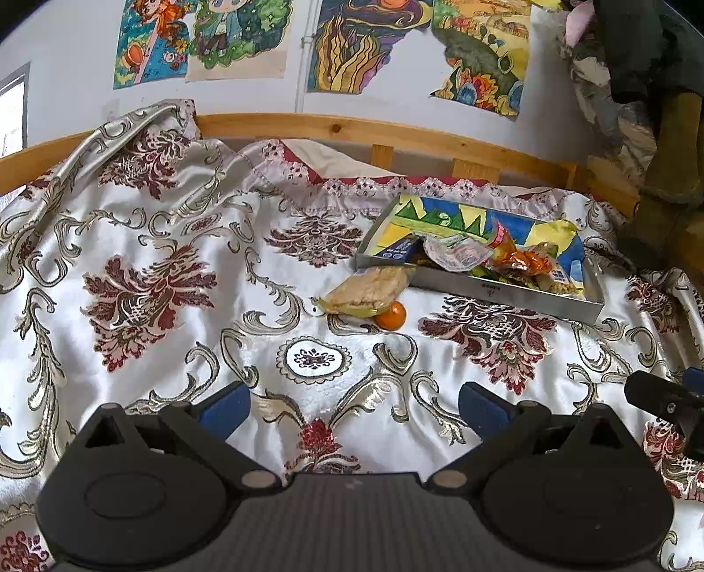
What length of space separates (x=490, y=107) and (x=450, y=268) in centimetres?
56.0

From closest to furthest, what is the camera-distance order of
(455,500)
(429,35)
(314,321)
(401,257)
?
(455,500) → (314,321) → (401,257) → (429,35)

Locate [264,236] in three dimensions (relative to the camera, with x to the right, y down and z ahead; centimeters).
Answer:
(-14.4, -11.0, 49.6)

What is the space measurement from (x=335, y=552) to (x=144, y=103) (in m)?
0.957

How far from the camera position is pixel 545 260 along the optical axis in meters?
0.396

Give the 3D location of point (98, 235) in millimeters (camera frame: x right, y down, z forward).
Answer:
(-308, -85, 296)

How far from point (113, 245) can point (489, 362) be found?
1.415ft

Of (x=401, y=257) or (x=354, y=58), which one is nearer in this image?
(x=401, y=257)

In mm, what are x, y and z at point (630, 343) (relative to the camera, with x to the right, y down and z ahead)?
(387, 53, 335)

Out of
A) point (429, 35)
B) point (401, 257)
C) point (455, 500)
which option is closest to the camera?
point (455, 500)

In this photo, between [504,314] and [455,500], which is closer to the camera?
[455,500]

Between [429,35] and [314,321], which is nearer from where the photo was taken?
[314,321]

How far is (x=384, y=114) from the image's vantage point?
2.170ft

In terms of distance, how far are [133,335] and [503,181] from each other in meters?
0.773

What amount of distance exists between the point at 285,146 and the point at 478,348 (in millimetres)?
489

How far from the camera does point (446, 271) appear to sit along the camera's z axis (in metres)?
0.394

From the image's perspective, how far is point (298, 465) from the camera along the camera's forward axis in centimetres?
19.0

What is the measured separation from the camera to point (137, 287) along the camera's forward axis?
297 mm

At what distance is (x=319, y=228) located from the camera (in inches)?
21.53

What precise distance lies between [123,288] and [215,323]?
0.398ft

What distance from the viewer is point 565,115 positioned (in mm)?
623

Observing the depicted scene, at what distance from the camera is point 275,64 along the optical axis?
0.583m

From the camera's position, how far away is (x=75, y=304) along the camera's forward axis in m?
0.222
